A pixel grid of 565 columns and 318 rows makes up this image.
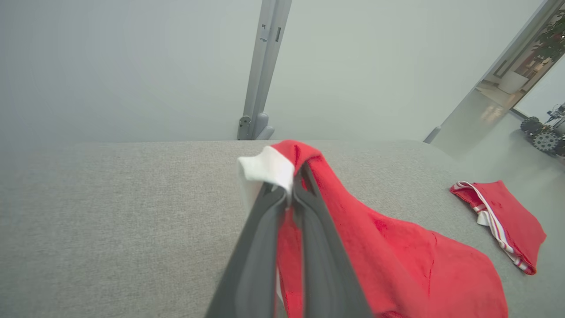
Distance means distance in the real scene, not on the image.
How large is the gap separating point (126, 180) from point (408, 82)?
0.816 meters

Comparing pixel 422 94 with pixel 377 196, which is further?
pixel 422 94

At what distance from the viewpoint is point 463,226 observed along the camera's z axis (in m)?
0.353

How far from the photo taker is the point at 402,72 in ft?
2.235

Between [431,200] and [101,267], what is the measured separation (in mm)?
468

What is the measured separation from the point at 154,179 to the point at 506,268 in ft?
1.738

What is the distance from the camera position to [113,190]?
0.233m

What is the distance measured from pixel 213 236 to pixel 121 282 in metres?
0.085

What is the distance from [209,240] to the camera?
0.734 ft

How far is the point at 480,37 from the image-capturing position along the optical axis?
0.680 meters

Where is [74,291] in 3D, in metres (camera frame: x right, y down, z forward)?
(-0.170, 0.112, 0.163)

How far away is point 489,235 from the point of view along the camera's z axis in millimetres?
357

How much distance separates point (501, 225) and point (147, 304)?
525 mm

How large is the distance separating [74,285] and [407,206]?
1.373 ft

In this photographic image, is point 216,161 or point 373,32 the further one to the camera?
point 373,32

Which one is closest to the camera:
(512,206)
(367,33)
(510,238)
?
(510,238)

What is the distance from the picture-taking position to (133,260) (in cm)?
19.2

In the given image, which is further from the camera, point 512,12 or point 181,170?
point 512,12

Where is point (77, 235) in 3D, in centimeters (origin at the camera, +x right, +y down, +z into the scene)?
(-19.3, 7.7, 19.2)

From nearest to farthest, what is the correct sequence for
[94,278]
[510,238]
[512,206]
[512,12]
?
[94,278]
[510,238]
[512,206]
[512,12]

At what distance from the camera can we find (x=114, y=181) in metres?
0.241

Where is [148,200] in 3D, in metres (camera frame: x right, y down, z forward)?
(-0.149, 0.053, 0.236)

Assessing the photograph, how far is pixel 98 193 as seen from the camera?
0.226 m
